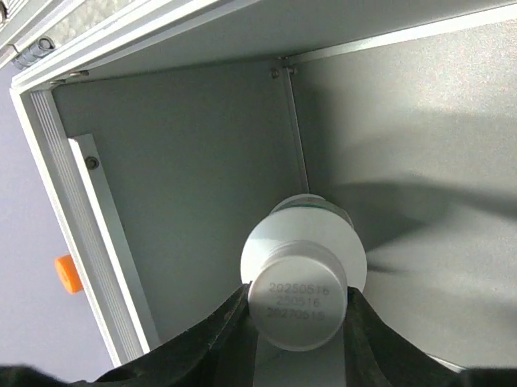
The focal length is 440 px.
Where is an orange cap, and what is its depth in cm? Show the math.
Position in the image: (70, 287)
Opposite edges: (62, 257), (75, 293)
Size in the image = sqrt((75 - 62)^2 + (293 - 257)^2) = 38 px
Real size ≈ 2.8 cm
Distance = focal length * real size / size in the image = 440 * 2.8 / 38 = 32.4 cm
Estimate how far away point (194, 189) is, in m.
0.183
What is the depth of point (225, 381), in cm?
9.5
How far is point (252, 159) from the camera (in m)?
0.203
